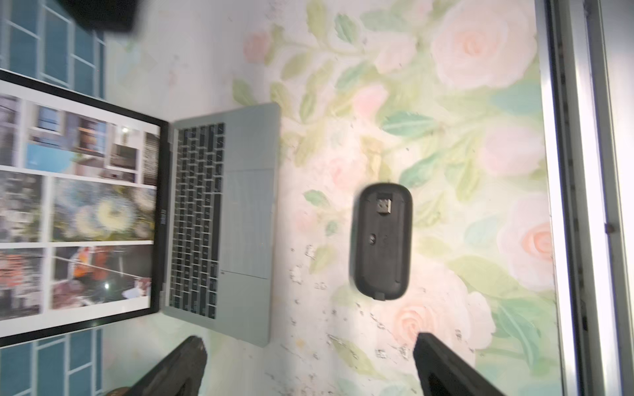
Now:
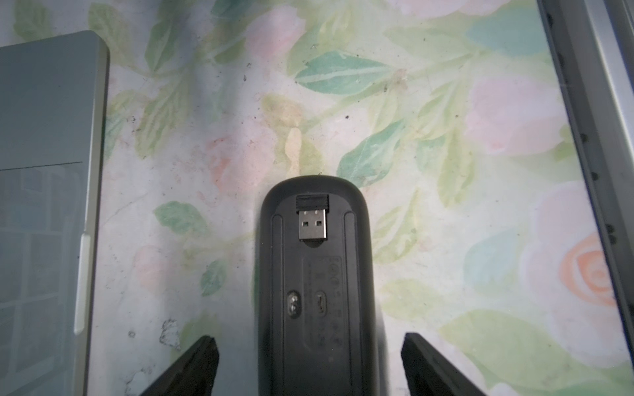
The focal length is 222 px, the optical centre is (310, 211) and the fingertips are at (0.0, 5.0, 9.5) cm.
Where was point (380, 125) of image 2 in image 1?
[426, 154]
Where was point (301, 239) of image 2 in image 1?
[377, 212]
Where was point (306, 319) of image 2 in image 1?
[377, 246]
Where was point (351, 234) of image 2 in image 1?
[402, 212]
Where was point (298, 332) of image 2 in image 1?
[373, 250]
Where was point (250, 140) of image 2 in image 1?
[353, 160]
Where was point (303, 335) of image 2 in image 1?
[375, 252]
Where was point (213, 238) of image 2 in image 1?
[332, 209]
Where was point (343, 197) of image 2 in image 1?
[400, 194]
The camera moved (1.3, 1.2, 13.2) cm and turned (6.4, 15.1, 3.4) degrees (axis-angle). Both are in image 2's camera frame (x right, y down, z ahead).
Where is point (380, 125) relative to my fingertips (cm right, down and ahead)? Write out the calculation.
In image 1: (426, 154)
Lens distortion: small
With the camera's turn undone = (426, 154) rotated by (-6.4, -15.1, -3.4) degrees = (355, 179)
Parallax in y = 179 - 125 = 54 px
Pixels from centre = 179 - 211 = -32 px
Depth = (focal length * move down - pixels from centre * move ahead) / parallax = (222 * 1.2 - (-32) * 13.2) / 54 = (266.4 - (-422.4)) / 54 = 688.8 / 54 = 12.8 cm
Right of the camera ≈ 4.0 cm
Down from the camera ≈ -4.7 cm
From the fingertips = (right, down, depth) - fingertips = (4.0, -4.7, 12.8) - (0.0, 5.0, 9.5) = (4.0, -9.7, 3.3) cm
Between the fingers? no
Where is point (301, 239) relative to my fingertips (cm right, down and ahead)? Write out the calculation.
In image 1: (377, 212)
Lens distortion: small, but non-square pixels can throw off triangulation
Depth ≈ 9.6 cm
Right of the camera = (x - centre x) * depth / focal length = (301 - 310) * 9.6 / 222 = -0.4 cm
Down from the camera = (y - centre y) * depth / focal length = (239 - 211) * 9.6 / 222 = 1.2 cm
From the fingertips = (right, down, depth) - fingertips = (-0.4, 1.2, 9.6) - (0.0, 5.0, 9.5) = (-0.4, -3.8, 0.1) cm
Between the fingers? no
